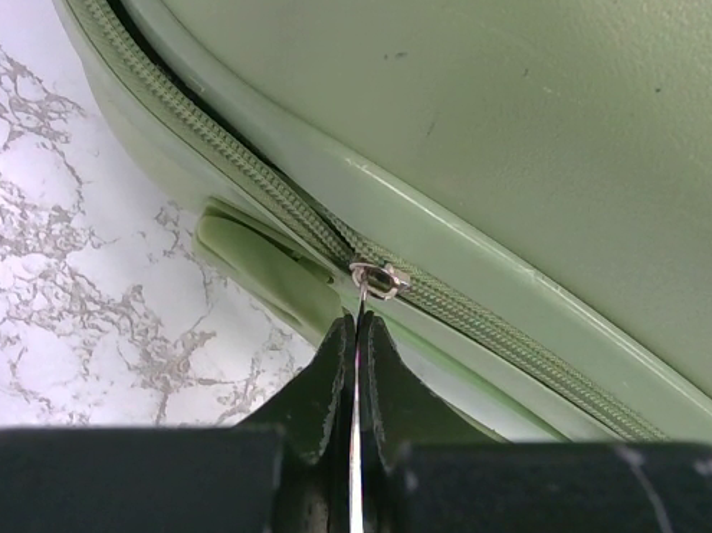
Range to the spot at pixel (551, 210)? 108 millimeters from the camera.
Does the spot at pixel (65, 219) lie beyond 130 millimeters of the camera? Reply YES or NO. YES
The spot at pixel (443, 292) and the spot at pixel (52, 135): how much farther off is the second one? It's 100 millimeters farther away.
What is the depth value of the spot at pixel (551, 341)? I'd estimate 120 millimeters.
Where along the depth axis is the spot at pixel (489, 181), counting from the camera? Its depth is about 109 millimeters.
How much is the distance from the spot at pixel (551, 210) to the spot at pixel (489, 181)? About 13 millimeters.
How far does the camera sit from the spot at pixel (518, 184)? About 108 millimeters.
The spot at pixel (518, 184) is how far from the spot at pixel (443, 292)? roughly 29 millimeters
